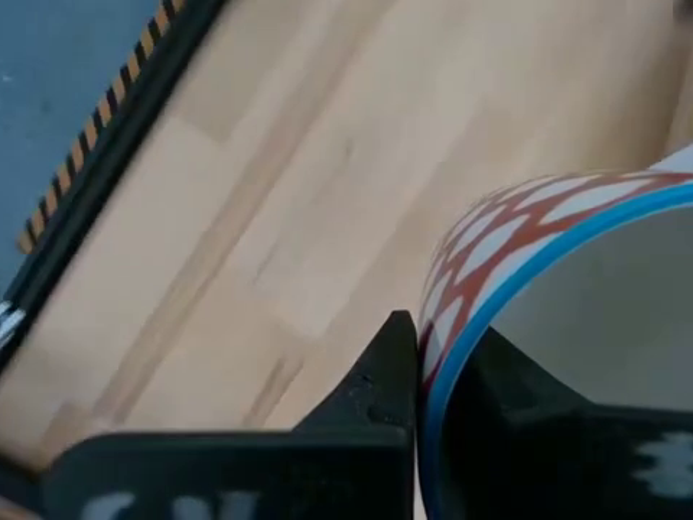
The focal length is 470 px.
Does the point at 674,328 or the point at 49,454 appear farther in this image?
the point at 49,454

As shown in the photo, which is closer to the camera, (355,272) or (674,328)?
(674,328)

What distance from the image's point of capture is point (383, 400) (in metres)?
0.064

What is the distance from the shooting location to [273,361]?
0.372 meters

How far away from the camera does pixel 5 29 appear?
3.551ft

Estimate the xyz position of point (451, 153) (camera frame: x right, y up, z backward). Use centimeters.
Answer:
(8.1, 8.1, -35.3)

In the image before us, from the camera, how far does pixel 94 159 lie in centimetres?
35.0

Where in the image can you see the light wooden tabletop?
(272, 202)

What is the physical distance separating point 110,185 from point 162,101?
74mm

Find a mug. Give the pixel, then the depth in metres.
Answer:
[633,275], 0.116 metres

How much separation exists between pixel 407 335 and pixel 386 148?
0.283 meters

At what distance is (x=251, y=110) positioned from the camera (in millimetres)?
350

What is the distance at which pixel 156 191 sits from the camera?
0.357m

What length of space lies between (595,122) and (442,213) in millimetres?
138

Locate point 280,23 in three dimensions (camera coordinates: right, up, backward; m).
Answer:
(-0.048, 0.173, -0.343)

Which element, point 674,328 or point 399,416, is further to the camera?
point 674,328

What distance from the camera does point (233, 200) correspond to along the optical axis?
358mm

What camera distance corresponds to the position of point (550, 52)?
0.344 m

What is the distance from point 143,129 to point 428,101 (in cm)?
21.2
